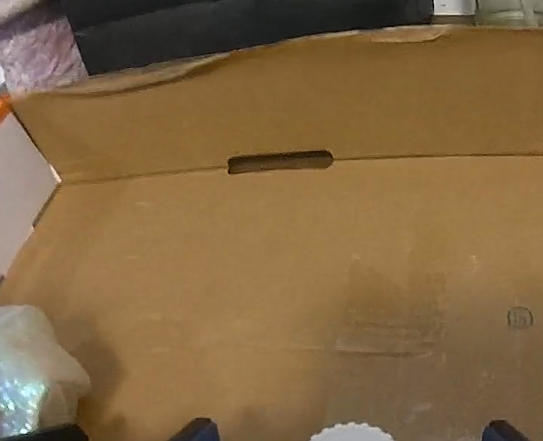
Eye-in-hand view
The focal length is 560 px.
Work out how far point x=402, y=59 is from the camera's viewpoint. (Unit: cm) 24 centimetres.
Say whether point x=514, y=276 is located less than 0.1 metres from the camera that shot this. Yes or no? No.
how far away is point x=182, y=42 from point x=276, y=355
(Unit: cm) 26 centimetres.
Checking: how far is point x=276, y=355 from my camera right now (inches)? 8 inches.
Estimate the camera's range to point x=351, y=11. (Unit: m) 0.33 metres.
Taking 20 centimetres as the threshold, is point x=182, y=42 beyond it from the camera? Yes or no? Yes.
